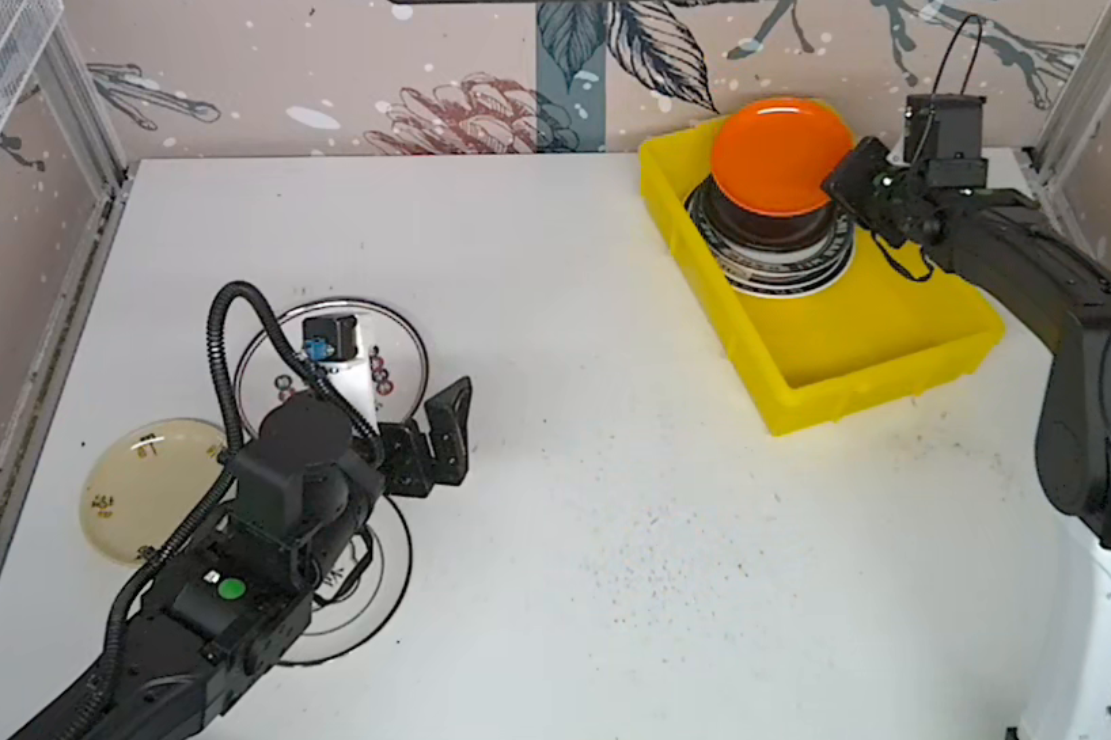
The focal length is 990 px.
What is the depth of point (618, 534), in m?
0.928
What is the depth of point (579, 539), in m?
0.927
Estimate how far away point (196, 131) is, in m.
1.253
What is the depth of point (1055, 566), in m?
0.639
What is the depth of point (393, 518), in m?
0.924
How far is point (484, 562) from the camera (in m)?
0.913
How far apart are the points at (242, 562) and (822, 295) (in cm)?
70.1
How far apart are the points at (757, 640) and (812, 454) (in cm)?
19.9
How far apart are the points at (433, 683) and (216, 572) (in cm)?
31.8
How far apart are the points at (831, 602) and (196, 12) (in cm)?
91.2
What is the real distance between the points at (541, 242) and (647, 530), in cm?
37.4
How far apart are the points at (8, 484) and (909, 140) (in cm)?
94.9
